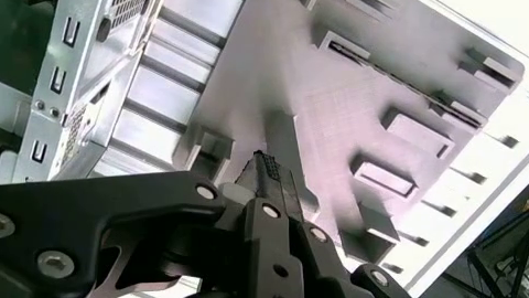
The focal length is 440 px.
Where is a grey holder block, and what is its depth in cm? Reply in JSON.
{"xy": [413, 131], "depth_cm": 35.4}
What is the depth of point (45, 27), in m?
0.308
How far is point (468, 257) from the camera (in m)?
1.305
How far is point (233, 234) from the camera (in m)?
0.113
